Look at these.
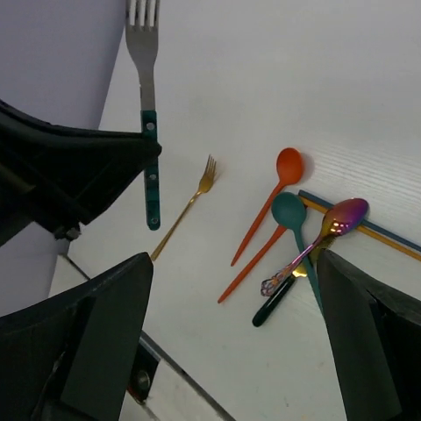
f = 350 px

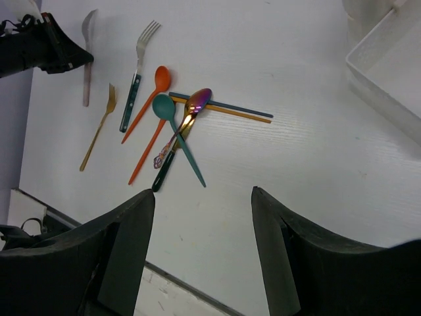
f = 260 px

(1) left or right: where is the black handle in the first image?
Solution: right
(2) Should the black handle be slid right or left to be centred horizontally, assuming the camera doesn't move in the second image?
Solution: right
